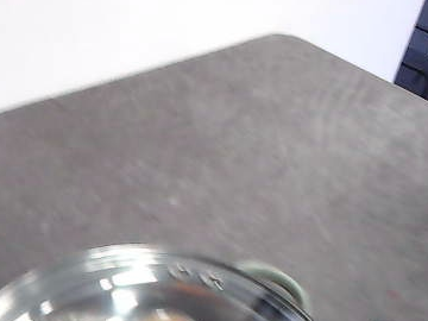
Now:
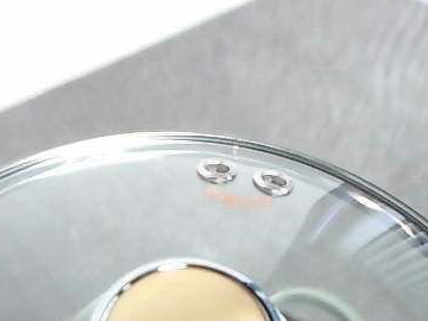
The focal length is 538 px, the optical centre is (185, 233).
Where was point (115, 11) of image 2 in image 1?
[92, 45]
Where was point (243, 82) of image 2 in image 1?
[202, 118]
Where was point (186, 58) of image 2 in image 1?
[152, 94]
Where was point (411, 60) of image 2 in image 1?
[347, 114]
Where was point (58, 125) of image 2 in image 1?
[33, 137]
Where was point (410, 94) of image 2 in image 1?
[346, 140]
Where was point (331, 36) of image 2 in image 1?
[280, 88]
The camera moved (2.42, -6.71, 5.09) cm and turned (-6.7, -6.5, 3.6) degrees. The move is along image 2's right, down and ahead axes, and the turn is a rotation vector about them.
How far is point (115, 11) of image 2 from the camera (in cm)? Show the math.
Match in image 1: (92, 45)
Lens distortion: small
Corrected for the turn = (92, 45) rotated by (6.7, 6.5, -3.6) degrees = (137, -21)
Shift in y = -21 - 11 = -32 px
Pixels from centre = -21 - 233 = -254 px
Depth = (focal length * move down - pixels from centre * move ahead) / shift = (538 * (-6.71) - (-254) * 5.09) / (-32) = (-3609.98 - (-1292.86)) / (-32) = -2317.12 / (-32) = 72.4 cm
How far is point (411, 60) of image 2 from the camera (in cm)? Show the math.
Match in image 1: (347, 114)
Lens distortion: small
Corrected for the turn = (347, 114) rotated by (6.7, 6.5, -3.6) degrees = (413, 26)
Shift in y = 26 - 60 = -34 px
Pixels from centre = 26 - 233 = -207 px
Depth = (focal length * move down - pixels from centre * move ahead) / shift = (538 * (-6.71) - (-207) * 5.09) / (-34) = (-3609.98 - (-1053.63)) / (-34) = -2556.35 / (-34) = 75.2 cm
